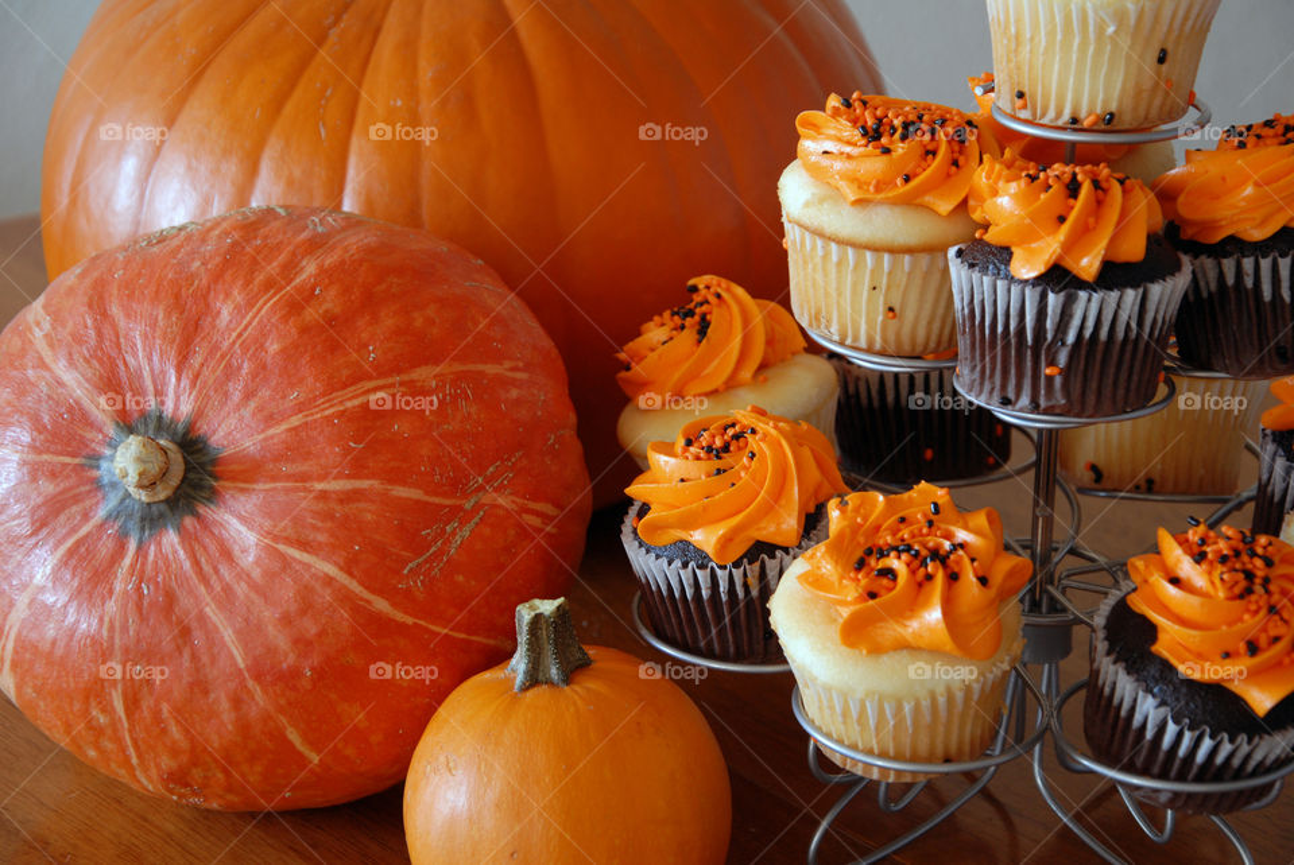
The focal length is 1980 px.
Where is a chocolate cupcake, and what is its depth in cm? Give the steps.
Position in the image: (1062, 290)
Edge pixels: (1052, 166), (1079, 417)
Apparent size = sqrt((1079 - 1052)^2 + (417 - 166)^2) = 252 px
Actual size: about 7.2 cm
Distance from the camera = focal length * actual size / apparent size = 1980 * 7.2 / 252 = 56.6 cm
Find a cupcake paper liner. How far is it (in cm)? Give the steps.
Position in the image: (1061, 341)
Edge pixels: (959, 336), (1166, 346)
Apparent size = sqrt((1166 - 959)^2 + (346 - 336)^2) = 207 px
Actual size: about 6.0 cm
Distance from the camera = focal length * actual size / apparent size = 1980 * 6.0 / 207 = 57.4 cm
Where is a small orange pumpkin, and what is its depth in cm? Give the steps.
Position in the image: (566, 760)
Edge pixels: (415, 755), (725, 768)
Apparent size = sqrt((725 - 415)^2 + (768 - 755)^2) = 310 px
Actual size: about 9.1 cm
Distance from the camera = focal length * actual size / apparent size = 1980 * 9.1 / 310 = 58.1 cm
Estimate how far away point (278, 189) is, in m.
0.718
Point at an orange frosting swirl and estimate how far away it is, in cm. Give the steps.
Position in the image: (915, 574)
Edge pixels: (805, 553), (1015, 593)
Apparent size = sqrt((1015 - 805)^2 + (593 - 553)^2) = 214 px
Actual size: about 6.1 cm
Distance from the camera = focal length * actual size / apparent size = 1980 * 6.1 / 214 = 56.4 cm
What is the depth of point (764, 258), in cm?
77.3
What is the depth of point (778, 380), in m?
0.694
